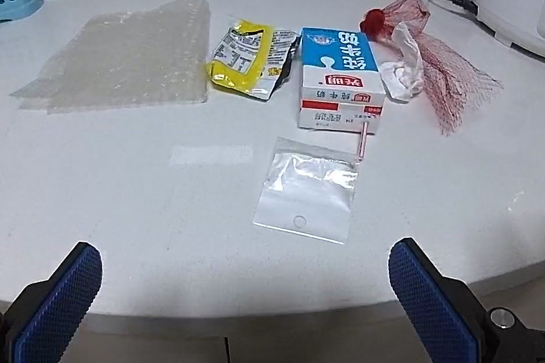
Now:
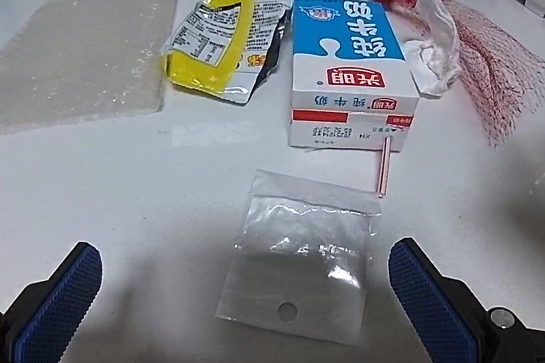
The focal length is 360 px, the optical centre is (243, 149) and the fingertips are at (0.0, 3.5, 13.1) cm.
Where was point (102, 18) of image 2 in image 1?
[150, 34]
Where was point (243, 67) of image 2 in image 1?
[265, 76]
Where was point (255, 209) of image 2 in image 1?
[277, 159]
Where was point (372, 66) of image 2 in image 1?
[355, 74]
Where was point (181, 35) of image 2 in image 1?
[220, 50]
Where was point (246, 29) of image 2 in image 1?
[267, 49]
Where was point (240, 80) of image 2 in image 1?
[263, 84]
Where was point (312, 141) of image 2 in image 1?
[314, 123]
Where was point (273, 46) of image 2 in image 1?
[286, 62]
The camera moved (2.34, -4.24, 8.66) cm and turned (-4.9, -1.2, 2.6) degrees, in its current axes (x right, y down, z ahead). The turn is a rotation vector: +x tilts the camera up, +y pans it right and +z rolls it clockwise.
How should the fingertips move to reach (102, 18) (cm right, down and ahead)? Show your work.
Match in image 1: (150, 34)
Lens distortion: too large to triangulate
Estimated depth ≈ 30.3 cm
Right of the camera ≈ -13.3 cm
Down from the camera ≈ -12.2 cm
Offset = (right, down, depth) - fingertips = (-13.3, -12.2, 30.3) - (0.0, 3.5, 13.1) = (-13.3, -15.7, 17.2) cm
Between the fingers? no
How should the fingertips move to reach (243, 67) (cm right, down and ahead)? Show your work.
Match in image 1: (265, 76)
Lens distortion: small
With the camera's turn undone = (265, 76) rotated by (4.9, 1.2, -2.6) degrees = (269, 42)
Disparity in x = 269 - 243 = 26 px
Pixels from centre = 269 - 243 = 26 px
Depth = (focal length * move right - pixels from centre * move ahead) / disparity = (360 * 2.34 - 26 * 8.66) / 26 = (842.4 - 225.16) / 26 = 617.24 / 26 = 23.7 cm
Right of the camera = (x - centre x) * depth / focal length = (243 - 243) * 23.7 / 360 = 0.0 cm
Down from the camera = (y - centre y) * depth / focal length = (67 - 149) * 23.7 / 360 = -5.4 cm
Offset = (right, down, depth) - fingertips = (0.0, -5.4, 23.7) - (0.0, 3.5, 13.1) = (0.0, -8.9, 10.6) cm
Between the fingers? no
